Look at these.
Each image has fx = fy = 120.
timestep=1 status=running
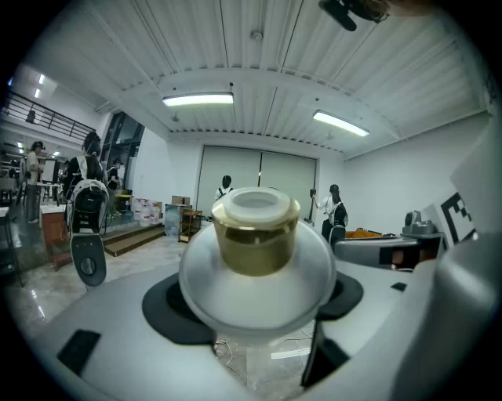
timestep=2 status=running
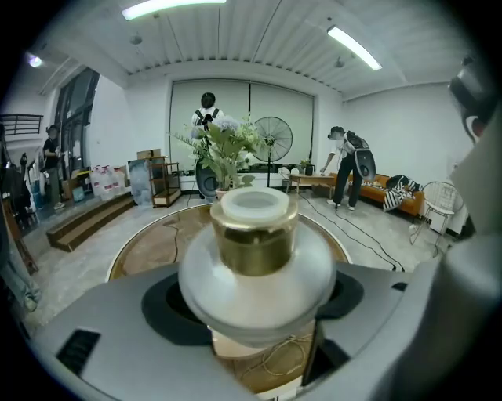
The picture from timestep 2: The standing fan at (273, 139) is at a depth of 1.8m.
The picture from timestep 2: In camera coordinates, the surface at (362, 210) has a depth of 1.6m.
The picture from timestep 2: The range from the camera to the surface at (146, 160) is 1.5m.
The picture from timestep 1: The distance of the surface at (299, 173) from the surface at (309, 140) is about 1.0m.
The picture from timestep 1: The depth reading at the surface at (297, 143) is 3.2m.
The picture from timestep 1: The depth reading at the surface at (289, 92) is 1.5m.
